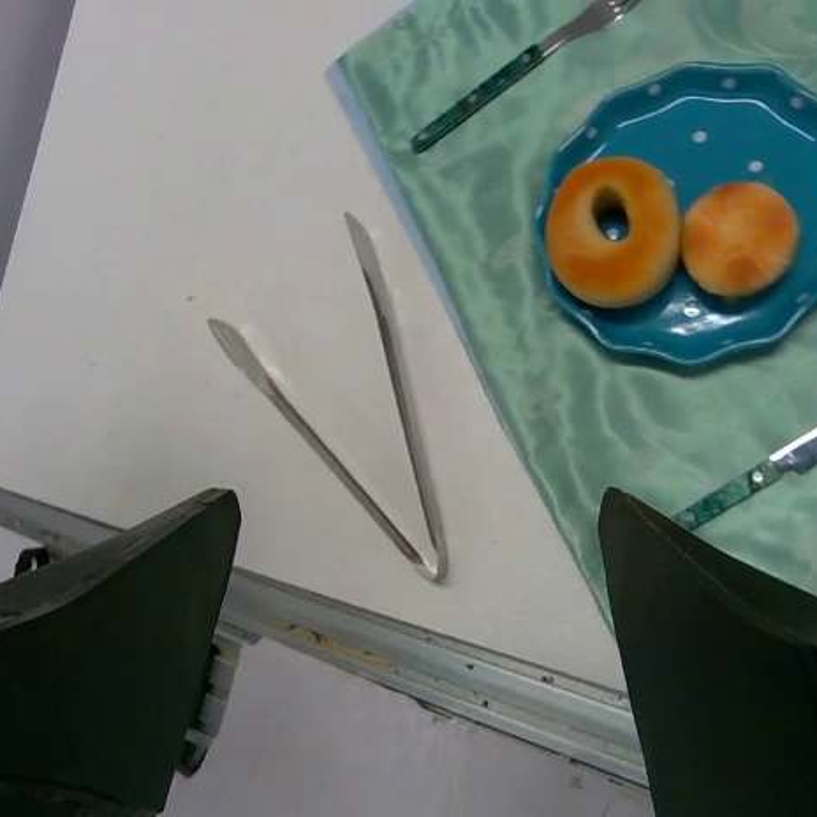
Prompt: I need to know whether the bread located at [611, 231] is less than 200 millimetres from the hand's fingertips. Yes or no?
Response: No.

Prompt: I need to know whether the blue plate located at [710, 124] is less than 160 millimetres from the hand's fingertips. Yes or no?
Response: No.

